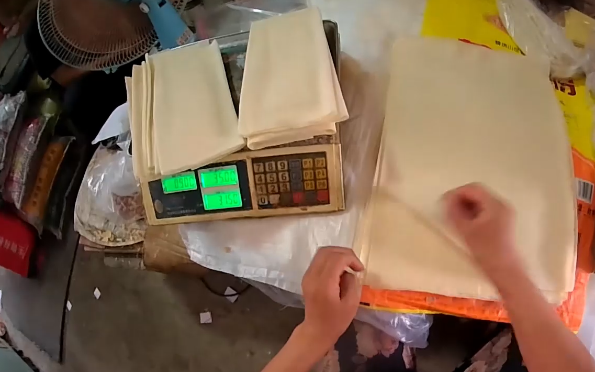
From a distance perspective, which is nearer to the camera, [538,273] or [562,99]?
[538,273]

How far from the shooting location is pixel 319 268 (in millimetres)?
352

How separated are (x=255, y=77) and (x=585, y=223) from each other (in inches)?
23.13

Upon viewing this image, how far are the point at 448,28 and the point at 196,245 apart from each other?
0.666m

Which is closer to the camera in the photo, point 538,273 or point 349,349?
point 538,273

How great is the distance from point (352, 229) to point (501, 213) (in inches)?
8.57

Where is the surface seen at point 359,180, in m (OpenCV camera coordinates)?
(0.094, -0.008, 0.486)

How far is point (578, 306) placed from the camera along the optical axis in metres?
0.386

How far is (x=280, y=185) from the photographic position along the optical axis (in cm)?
46.4

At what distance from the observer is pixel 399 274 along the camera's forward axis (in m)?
0.410

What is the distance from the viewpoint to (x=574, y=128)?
1.418ft

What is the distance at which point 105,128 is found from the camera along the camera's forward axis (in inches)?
29.48

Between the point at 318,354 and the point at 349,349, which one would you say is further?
the point at 349,349

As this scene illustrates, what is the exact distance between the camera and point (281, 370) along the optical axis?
33.2cm

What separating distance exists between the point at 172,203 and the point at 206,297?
2.063 feet

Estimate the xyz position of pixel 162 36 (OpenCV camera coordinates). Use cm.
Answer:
(-34.4, -35.7, 66.7)

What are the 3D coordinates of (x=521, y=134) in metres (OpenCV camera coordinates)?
(0.356, -0.099, 0.432)

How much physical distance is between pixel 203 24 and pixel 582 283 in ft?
3.423

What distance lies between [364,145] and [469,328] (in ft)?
1.897

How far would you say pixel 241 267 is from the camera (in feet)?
1.567

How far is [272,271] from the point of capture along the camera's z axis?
1.499 feet
